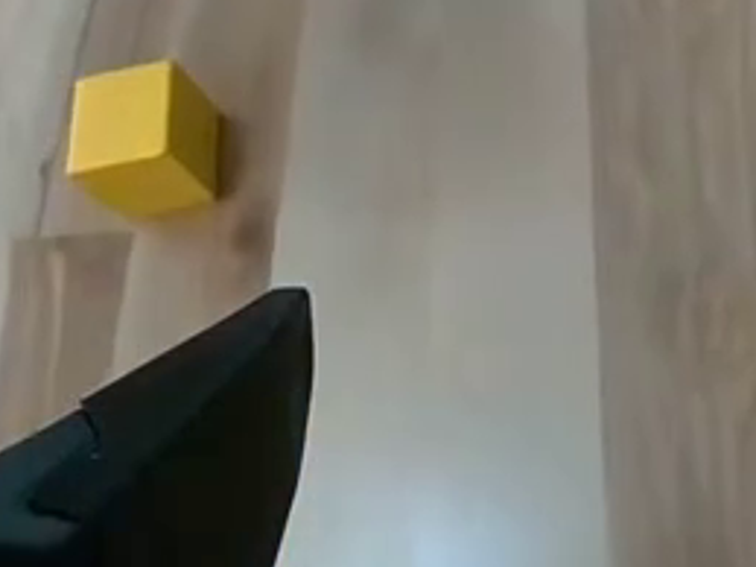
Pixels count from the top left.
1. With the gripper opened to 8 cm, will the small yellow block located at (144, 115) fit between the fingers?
yes
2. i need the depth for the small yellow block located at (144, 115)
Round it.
roughly 10 in
